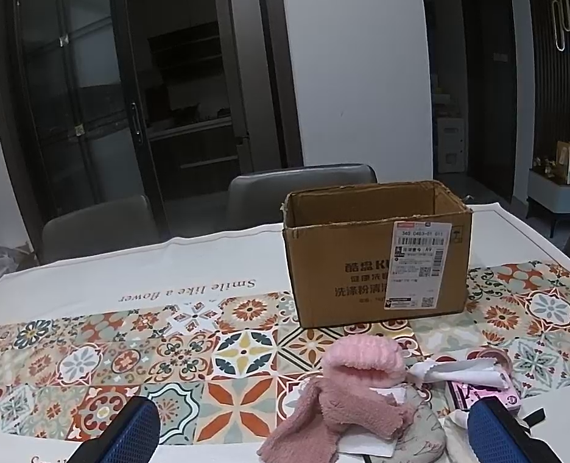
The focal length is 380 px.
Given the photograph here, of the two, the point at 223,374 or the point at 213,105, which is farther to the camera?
the point at 213,105

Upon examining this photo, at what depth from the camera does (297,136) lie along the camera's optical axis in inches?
62.23

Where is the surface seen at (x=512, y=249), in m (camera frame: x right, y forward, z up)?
(0.426, 0.613, -0.020)

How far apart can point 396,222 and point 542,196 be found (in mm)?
2369

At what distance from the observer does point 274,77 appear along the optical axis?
1530mm

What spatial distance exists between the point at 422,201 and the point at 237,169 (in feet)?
10.197

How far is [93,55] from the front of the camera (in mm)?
1517

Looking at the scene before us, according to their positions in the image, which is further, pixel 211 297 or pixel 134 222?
pixel 134 222

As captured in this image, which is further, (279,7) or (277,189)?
(279,7)

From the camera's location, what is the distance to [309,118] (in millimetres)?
1545

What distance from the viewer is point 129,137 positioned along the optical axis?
1693 millimetres

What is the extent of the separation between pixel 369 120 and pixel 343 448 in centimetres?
144.1

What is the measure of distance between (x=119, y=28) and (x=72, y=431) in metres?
1.702

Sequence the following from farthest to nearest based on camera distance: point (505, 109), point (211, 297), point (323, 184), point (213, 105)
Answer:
point (213, 105) → point (505, 109) → point (323, 184) → point (211, 297)

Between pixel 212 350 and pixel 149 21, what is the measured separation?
3.677 metres

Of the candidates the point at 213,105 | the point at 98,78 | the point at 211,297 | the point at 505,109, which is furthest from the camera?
the point at 213,105

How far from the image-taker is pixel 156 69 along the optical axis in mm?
3398

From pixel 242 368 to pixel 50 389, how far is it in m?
0.304

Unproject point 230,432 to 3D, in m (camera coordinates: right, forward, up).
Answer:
(-0.061, 0.349, -0.207)

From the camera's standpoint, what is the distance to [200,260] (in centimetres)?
75.2

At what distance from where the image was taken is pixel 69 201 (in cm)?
181.5

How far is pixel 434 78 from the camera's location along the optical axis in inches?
146.11

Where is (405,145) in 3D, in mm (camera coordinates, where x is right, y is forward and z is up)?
(521, 1574, 395)
